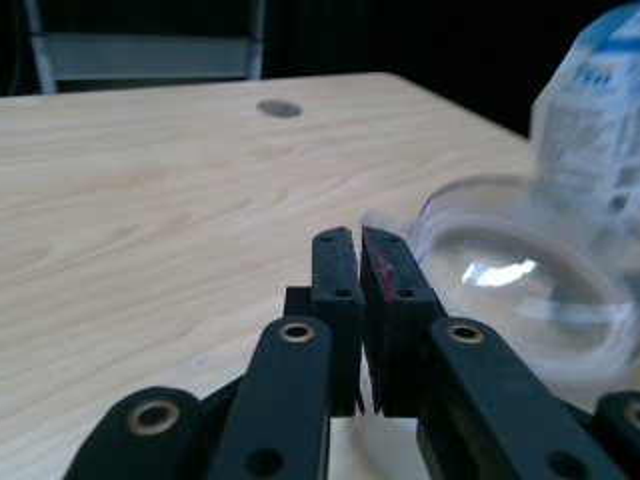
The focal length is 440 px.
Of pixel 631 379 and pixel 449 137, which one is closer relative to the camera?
pixel 631 379

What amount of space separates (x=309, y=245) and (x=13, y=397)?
0.587 ft

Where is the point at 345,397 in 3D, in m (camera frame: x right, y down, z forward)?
(0.005, 0.029, 0.081)

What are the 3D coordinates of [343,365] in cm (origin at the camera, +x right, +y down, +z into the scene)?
(0.4, 2.3, 8.0)

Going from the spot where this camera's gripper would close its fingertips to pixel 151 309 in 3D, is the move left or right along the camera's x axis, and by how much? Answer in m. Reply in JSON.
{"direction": "left", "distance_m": 0.097}

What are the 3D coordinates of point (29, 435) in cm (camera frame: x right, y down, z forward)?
(-11.5, 7.7, 16.8)

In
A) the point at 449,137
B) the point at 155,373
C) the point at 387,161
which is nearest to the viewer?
the point at 155,373

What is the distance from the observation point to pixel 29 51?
1347 millimetres

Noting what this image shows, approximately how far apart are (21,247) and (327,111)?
343 millimetres

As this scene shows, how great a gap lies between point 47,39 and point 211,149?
1318 mm

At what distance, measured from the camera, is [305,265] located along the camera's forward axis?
0.277 meters

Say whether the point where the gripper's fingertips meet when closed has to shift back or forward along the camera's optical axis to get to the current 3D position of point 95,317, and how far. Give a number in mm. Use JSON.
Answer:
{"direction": "forward", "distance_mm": 104}

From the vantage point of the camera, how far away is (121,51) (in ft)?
4.768

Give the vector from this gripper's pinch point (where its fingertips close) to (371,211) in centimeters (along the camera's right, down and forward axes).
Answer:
(3.2, -3.0, 22.6)

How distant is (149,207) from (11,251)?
0.085m

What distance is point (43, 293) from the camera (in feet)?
0.734

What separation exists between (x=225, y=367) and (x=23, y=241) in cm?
14.9

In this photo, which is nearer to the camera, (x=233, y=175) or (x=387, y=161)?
(x=233, y=175)

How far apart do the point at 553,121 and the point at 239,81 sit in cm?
164.6

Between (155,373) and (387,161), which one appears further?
(387,161)

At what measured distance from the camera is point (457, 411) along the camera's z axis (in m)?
0.060

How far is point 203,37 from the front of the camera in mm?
1585

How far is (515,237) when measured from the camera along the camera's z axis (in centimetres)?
16.1

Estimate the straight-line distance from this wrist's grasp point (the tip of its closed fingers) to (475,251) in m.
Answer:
0.071

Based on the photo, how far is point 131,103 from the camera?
0.424 m

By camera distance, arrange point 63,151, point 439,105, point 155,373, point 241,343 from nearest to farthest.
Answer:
point 155,373
point 241,343
point 63,151
point 439,105

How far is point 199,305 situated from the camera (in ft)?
0.771
